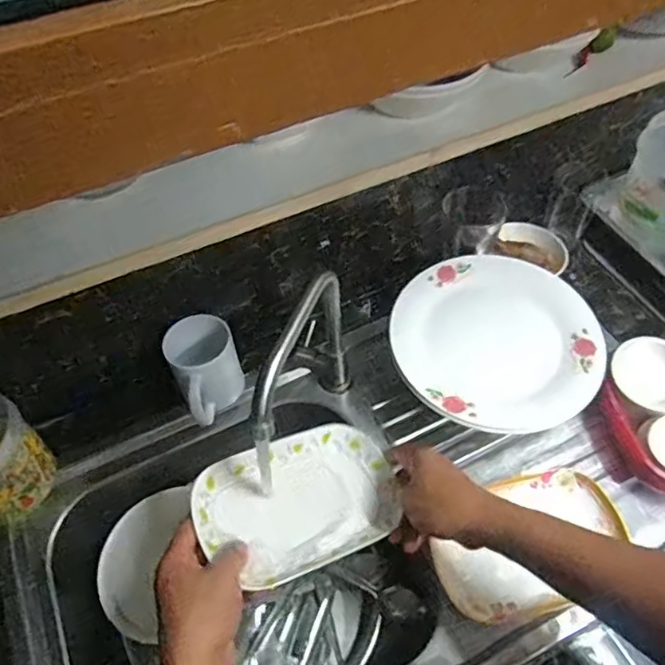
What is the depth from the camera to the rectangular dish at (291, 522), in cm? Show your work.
Edge pixels: (200, 547), (388, 464)
True size across the view ≈ 21.1 cm
Size in the image = sqrt((388 - 200)^2 + (547 - 464)^2) = 206 px
Focal length ≈ 580 px
Depth = focal length * true size / size in the image = 580 * 21.1 / 206 = 59.4 cm
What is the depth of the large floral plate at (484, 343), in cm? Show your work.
Edge pixels: (390, 346), (607, 347)
True size across the view ≈ 25.7 cm
Size in the image = sqrt((607 - 390)^2 + (347 - 346)^2) = 217 px
Depth = focal length * true size / size in the image = 580 * 25.7 / 217 = 68.7 cm
